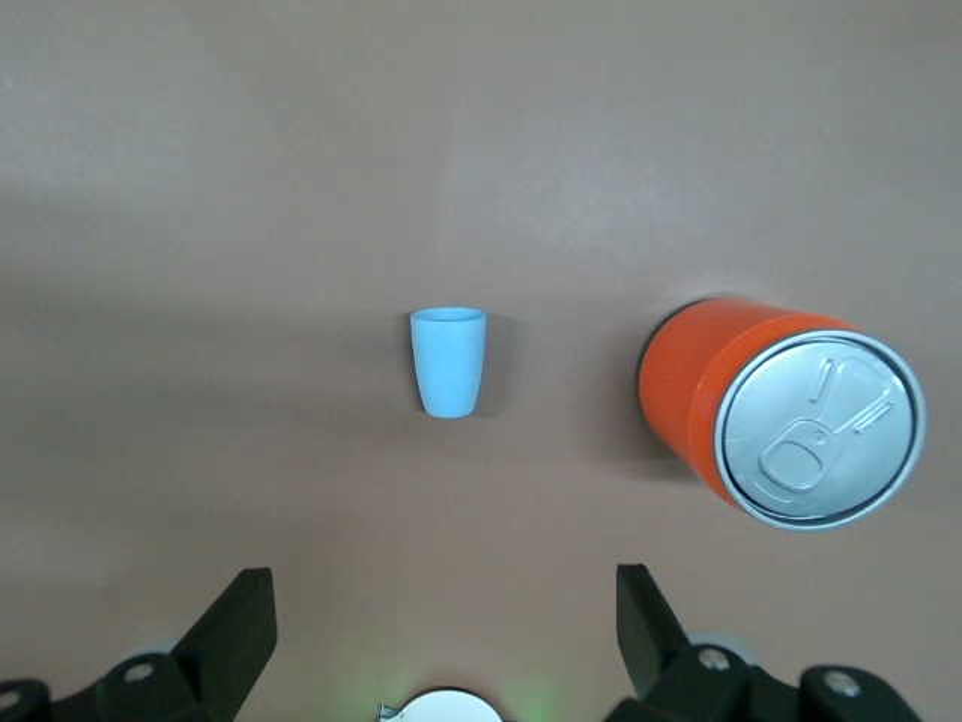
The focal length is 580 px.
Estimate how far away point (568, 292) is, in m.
0.636
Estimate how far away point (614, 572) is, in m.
0.701
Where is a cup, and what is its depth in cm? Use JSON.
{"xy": [445, 334], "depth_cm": 58.0}
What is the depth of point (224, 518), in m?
0.694
